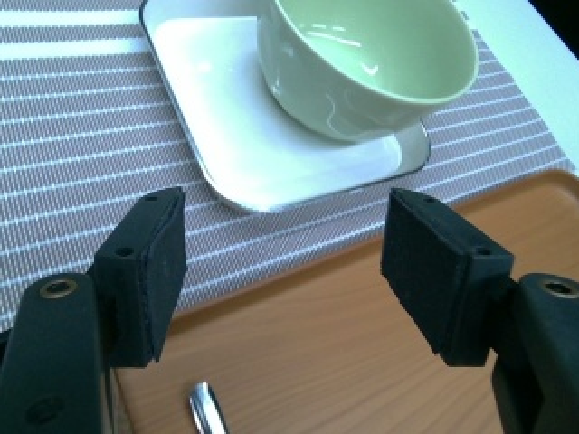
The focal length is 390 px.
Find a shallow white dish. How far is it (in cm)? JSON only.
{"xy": [275, 167], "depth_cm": 21.7}
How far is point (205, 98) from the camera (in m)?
0.221
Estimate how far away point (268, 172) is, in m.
0.213
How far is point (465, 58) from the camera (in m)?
0.211
